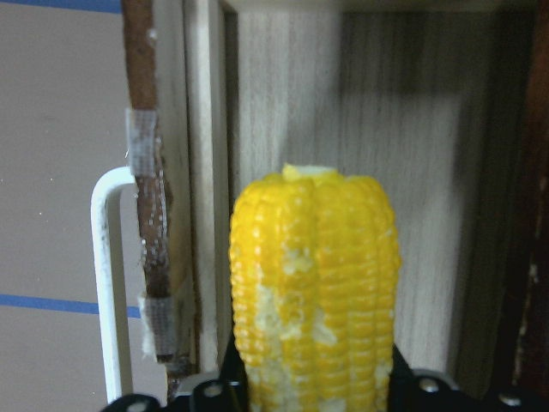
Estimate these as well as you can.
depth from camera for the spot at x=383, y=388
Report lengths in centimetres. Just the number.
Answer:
12.0
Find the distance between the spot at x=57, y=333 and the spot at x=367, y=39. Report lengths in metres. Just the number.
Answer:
0.333
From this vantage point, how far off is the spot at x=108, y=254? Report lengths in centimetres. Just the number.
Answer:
17.0
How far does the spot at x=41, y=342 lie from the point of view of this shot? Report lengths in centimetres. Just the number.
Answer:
34.1
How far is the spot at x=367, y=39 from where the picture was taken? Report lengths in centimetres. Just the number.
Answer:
18.5
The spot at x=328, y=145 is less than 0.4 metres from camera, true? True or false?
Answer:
true
